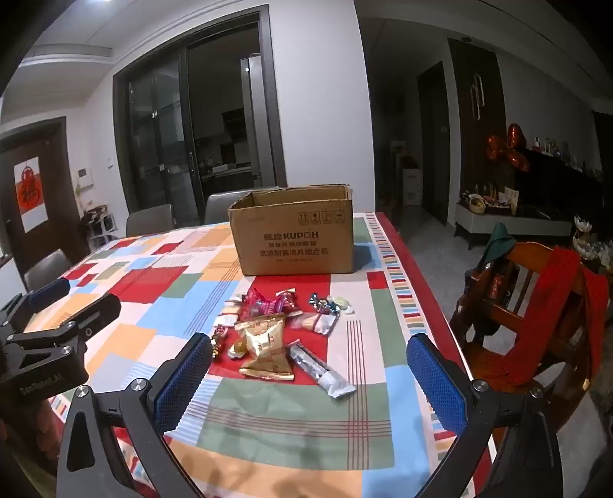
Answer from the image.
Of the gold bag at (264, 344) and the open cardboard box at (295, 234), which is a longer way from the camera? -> The open cardboard box
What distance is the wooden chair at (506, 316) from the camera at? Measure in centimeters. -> 41.3 centimeters
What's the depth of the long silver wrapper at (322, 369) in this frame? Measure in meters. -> 0.253 meters
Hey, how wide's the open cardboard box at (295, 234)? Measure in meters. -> 0.232 meters
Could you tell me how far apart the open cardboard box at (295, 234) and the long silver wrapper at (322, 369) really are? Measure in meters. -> 0.254 meters
